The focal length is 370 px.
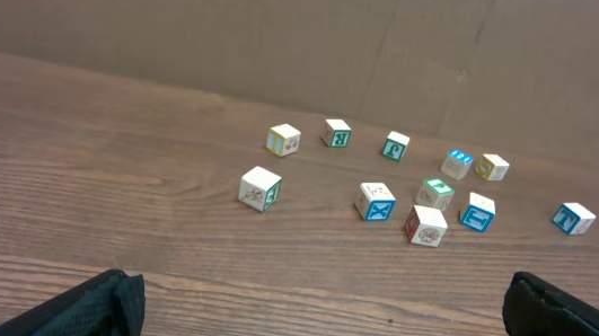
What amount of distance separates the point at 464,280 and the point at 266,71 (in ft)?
1.38

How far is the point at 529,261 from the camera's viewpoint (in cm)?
39.9

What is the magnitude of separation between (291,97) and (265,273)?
375 millimetres

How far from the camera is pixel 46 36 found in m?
0.58

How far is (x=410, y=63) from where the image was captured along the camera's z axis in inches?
23.17

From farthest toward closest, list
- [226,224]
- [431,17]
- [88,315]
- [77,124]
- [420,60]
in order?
[420,60] → [431,17] → [77,124] → [226,224] → [88,315]

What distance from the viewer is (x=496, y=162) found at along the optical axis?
0.53 meters

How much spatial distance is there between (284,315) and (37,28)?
0.59 m

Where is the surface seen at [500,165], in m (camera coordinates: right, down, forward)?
(0.297, -0.004, 0.530)

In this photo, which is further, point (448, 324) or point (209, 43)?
point (209, 43)

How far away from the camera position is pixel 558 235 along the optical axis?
45.7cm

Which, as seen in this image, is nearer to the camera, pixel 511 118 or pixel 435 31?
pixel 435 31

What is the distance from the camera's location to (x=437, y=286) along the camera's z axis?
0.34 meters

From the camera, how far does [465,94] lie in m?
0.61

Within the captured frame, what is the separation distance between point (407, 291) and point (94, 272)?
255mm

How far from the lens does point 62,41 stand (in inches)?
23.01

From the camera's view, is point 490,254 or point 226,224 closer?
point 226,224

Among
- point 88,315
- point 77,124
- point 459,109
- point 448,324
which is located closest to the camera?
point 88,315

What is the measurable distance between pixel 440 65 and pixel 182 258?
1.634 feet

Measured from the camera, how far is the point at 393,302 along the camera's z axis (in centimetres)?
31.1

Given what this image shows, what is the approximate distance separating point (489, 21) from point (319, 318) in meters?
0.52

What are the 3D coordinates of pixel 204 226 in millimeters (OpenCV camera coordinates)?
(-87, 53, 340)

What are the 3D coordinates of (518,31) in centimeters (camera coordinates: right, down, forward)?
(34.6, -21.7, 56.0)
